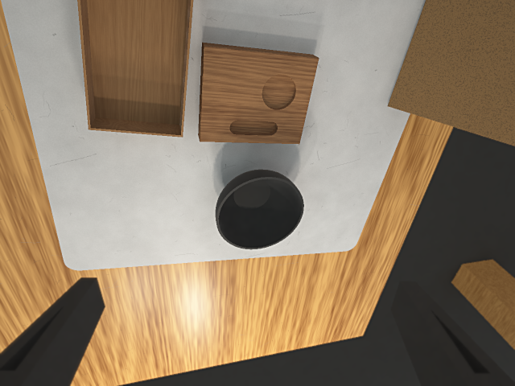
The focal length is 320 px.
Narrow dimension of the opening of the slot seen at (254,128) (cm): 1.4
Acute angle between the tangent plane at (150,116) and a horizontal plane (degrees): 0
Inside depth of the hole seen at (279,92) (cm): 0.5
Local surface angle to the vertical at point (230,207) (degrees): 51
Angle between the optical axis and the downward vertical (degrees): 37
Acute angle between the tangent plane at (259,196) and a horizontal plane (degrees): 0
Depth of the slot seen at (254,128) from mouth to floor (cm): 0.7
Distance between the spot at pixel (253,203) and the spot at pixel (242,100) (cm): 12.3
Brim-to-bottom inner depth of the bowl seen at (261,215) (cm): 3.9
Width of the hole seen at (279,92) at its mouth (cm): 3.2
